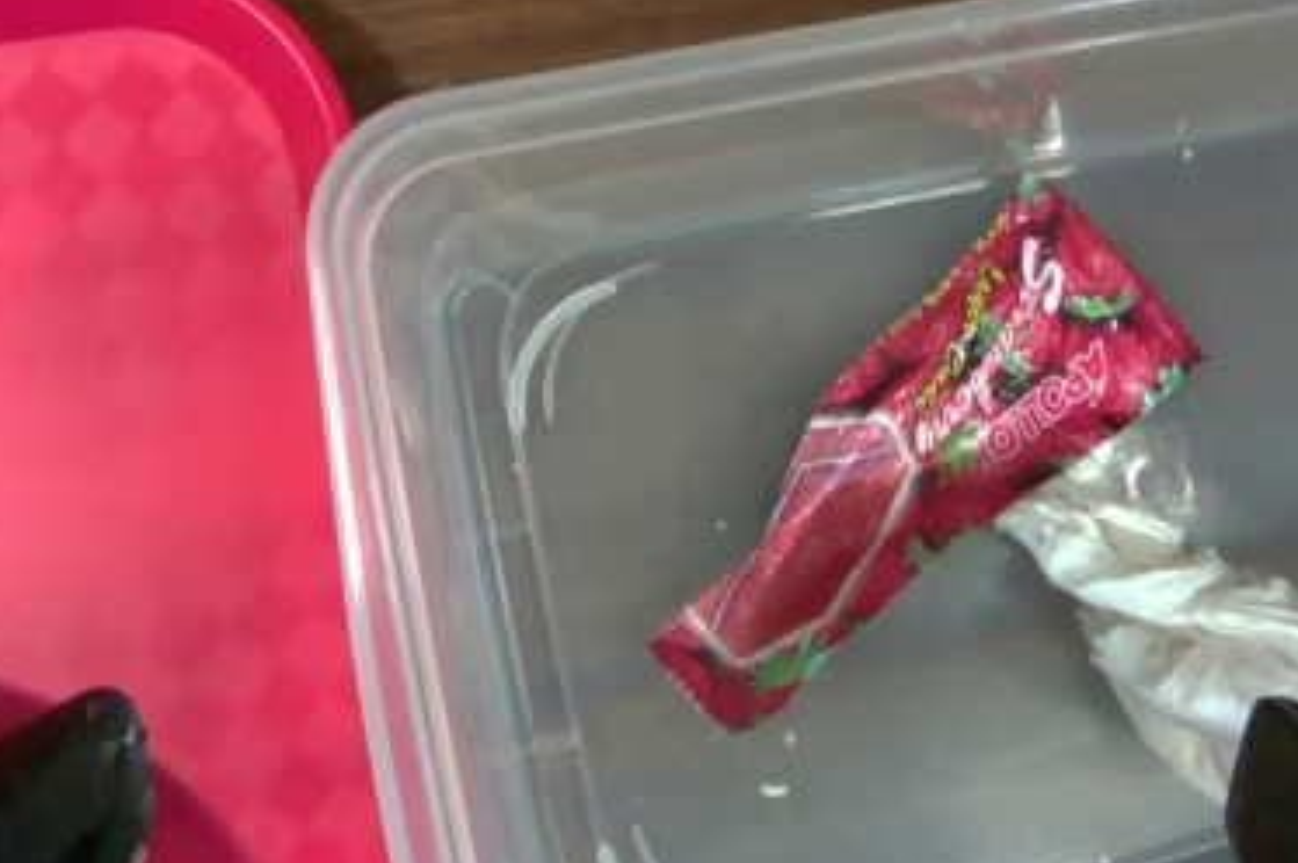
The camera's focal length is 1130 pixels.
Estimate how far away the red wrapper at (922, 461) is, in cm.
24.8
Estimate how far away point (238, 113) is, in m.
0.242
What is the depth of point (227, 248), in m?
0.239
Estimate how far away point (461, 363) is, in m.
0.243
